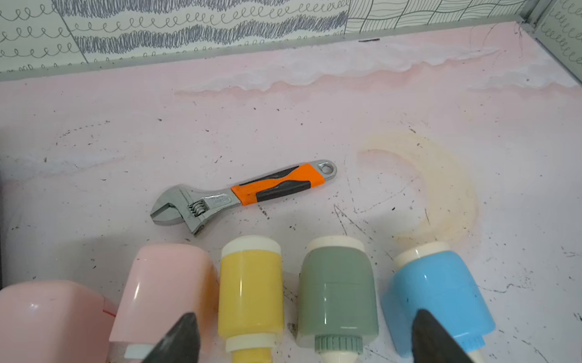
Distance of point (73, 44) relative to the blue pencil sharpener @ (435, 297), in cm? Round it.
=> 54 centimeters
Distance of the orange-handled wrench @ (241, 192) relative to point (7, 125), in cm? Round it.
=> 31 centimeters
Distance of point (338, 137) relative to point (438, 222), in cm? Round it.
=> 15 centimeters
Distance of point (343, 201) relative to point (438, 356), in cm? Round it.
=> 28 centimeters
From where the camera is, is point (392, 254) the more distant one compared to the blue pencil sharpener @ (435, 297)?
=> yep
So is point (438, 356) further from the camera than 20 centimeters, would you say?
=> nope
